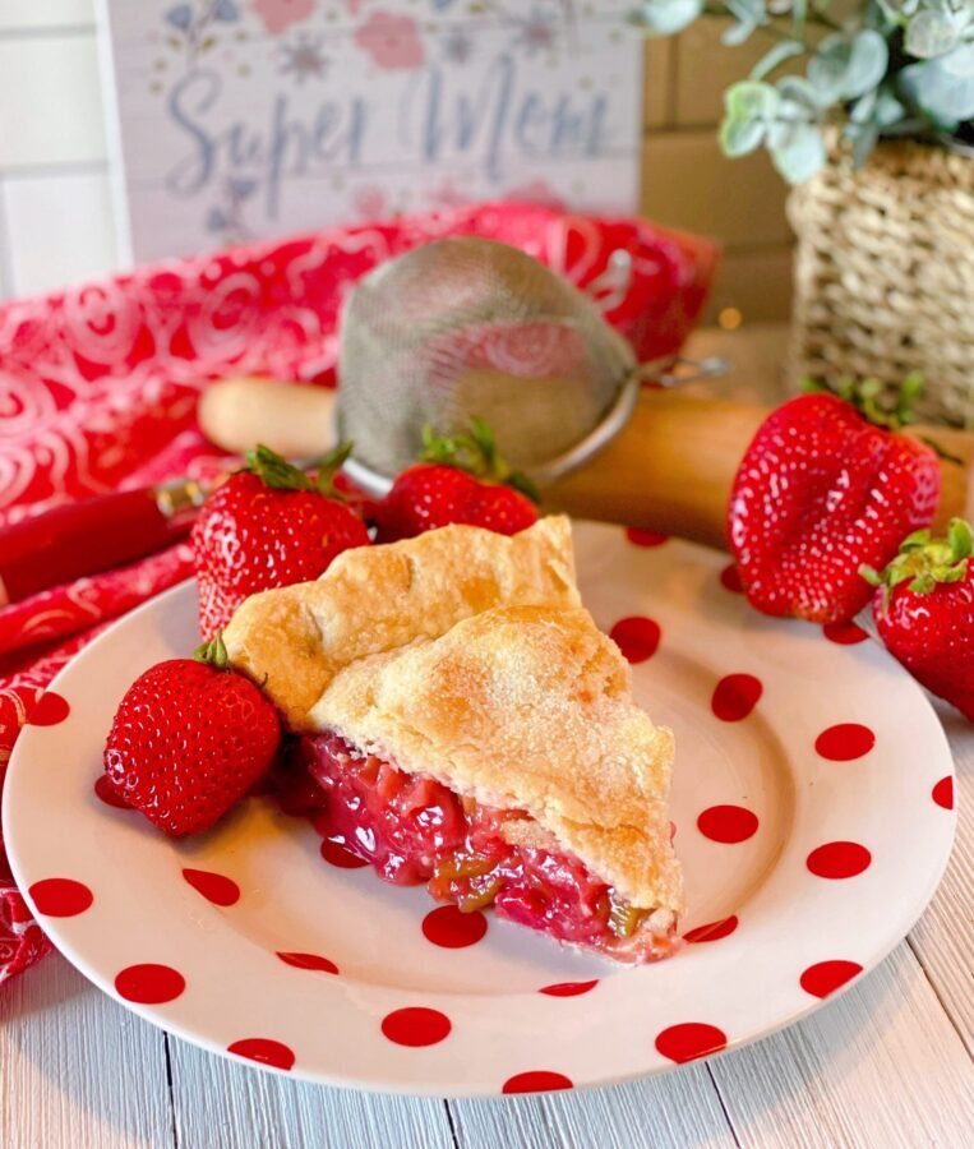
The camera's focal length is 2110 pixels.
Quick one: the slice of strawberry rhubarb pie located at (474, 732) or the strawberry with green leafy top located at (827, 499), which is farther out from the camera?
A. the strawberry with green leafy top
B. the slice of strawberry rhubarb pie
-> A.
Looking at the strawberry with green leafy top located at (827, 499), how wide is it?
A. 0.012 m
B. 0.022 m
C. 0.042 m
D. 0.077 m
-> C.
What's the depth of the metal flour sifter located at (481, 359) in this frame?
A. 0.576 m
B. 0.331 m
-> A.
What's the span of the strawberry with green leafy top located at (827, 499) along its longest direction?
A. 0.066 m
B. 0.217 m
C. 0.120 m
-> A.
